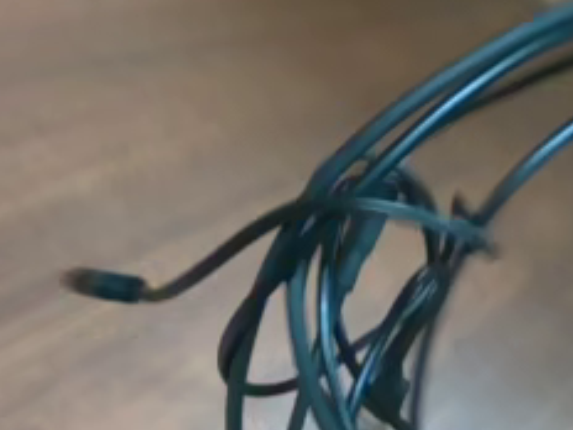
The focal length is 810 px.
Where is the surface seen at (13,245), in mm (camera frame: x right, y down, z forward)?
(-138, 16, 428)

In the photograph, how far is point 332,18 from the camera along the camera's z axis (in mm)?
700

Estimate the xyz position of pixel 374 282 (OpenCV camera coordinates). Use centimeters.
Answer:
(5.9, 4.5, 52.2)

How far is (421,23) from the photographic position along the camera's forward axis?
76.6 centimetres

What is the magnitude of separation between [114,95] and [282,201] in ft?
0.413

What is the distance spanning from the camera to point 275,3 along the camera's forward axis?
0.674 m

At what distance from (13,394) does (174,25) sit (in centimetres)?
31.4

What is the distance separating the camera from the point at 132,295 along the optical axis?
420 millimetres

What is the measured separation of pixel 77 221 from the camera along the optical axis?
1.489ft

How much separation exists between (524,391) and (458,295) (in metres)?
0.079

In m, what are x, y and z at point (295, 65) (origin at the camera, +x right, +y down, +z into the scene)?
(0.009, -0.117, 0.634)

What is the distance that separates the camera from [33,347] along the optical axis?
397 mm

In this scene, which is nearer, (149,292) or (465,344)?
(149,292)

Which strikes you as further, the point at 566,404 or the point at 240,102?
the point at 240,102

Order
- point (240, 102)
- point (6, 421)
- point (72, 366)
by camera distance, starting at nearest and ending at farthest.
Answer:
point (6, 421), point (72, 366), point (240, 102)

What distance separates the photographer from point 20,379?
0.385 m

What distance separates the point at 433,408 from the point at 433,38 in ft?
1.331

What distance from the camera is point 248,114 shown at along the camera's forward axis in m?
0.572

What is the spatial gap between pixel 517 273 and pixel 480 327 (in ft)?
0.252

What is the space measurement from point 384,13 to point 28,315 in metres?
0.469

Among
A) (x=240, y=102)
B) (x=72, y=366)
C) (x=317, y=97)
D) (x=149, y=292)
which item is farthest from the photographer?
(x=317, y=97)

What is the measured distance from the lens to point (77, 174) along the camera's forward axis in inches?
18.70
